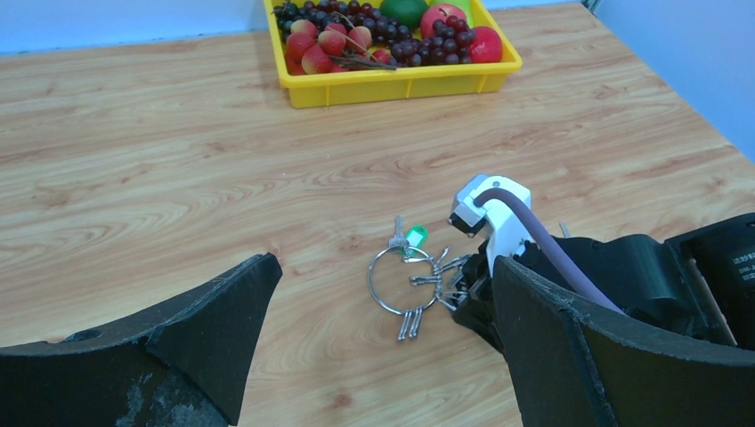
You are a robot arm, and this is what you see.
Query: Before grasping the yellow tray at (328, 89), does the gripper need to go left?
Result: yes
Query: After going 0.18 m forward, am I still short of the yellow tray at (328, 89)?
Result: yes
